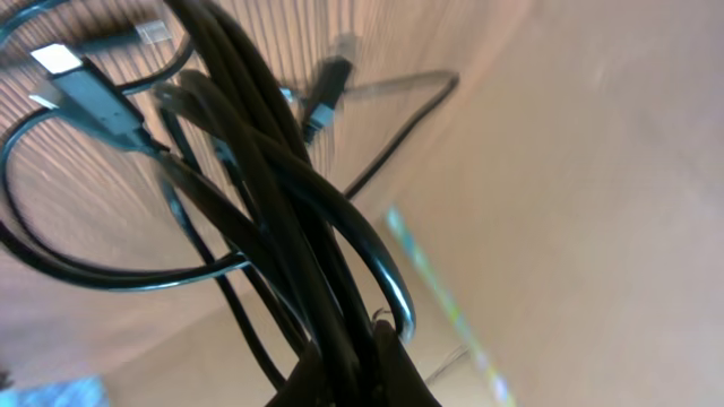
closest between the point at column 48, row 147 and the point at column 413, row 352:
The point at column 48, row 147
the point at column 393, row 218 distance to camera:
108.7 centimetres
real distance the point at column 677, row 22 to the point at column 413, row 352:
86.0 centimetres
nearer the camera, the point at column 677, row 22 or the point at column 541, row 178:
The point at column 677, row 22
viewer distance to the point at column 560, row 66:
43.5 centimetres
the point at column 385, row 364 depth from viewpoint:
6.7 centimetres
